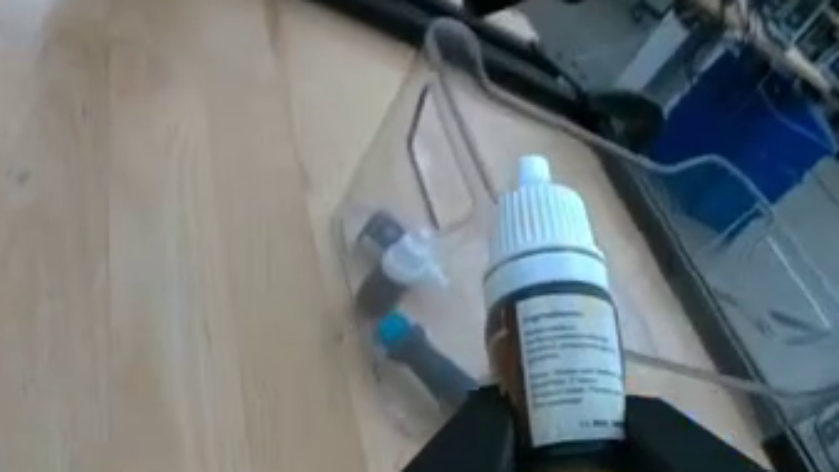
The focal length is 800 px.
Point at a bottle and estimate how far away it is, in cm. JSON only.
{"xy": [554, 339], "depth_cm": 9.7}
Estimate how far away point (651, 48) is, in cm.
332.4
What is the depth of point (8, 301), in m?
0.262
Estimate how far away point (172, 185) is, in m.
0.347
